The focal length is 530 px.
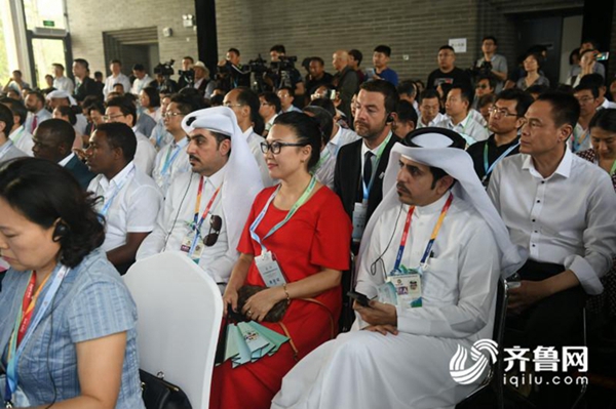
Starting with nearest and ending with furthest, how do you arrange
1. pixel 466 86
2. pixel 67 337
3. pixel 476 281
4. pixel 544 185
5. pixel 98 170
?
pixel 67 337 → pixel 476 281 → pixel 544 185 → pixel 98 170 → pixel 466 86

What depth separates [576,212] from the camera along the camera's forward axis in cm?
241

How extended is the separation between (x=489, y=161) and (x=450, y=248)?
1594 millimetres

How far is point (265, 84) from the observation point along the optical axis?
7613 mm

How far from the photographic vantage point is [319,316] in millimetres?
2250

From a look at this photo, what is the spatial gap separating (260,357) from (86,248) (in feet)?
3.09

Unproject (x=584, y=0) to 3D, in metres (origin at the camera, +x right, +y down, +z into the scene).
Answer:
(3.81, -2.82, 7.29)

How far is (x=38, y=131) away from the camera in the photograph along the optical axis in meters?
3.59

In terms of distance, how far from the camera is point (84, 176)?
11.2 ft

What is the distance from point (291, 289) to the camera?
2178mm

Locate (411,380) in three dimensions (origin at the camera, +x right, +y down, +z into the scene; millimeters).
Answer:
(361, 618, 1849)

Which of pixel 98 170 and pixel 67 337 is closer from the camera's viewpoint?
pixel 67 337

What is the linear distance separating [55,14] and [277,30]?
24.7 feet

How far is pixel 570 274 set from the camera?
7.49ft

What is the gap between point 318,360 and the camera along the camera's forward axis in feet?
6.27

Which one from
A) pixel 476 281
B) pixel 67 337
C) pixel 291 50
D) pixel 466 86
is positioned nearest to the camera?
pixel 67 337

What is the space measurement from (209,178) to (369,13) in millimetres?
7940

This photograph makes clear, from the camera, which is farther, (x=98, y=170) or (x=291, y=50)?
(x=291, y=50)

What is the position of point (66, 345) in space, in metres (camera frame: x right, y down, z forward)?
(-0.56, 0.33, 1.23)

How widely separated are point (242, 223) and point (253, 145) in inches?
53.0

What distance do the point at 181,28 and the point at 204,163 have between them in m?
10.9

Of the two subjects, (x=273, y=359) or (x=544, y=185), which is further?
(x=544, y=185)

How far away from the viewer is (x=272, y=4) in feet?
36.7
